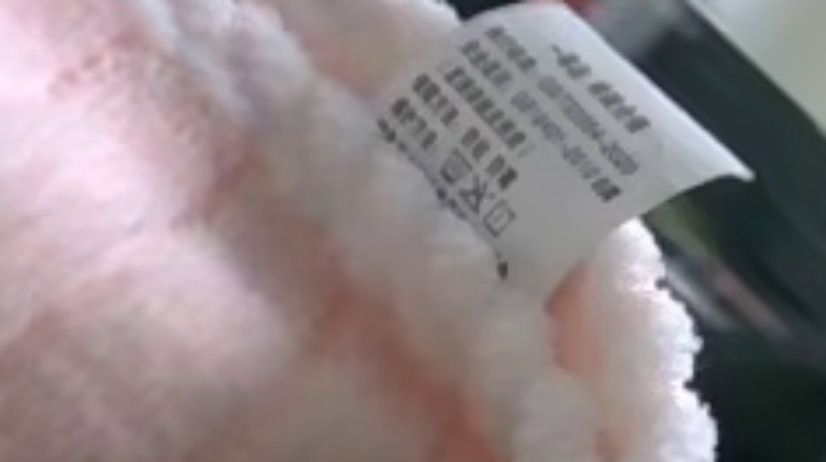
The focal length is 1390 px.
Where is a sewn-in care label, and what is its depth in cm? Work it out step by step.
Position in the image: (551, 141)
Edges: (463, 222), (638, 72)
Span in pixels = sqrt((638 - 463)^2 + (222 - 72)^2) = 230 px
Actual span: about 1.8 cm
Distance = focal length * actual span / span in pixels = 1390 * 1.8 / 230 = 10.9 cm
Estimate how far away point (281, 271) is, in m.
0.10
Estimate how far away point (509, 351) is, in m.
0.10
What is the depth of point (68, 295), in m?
0.09
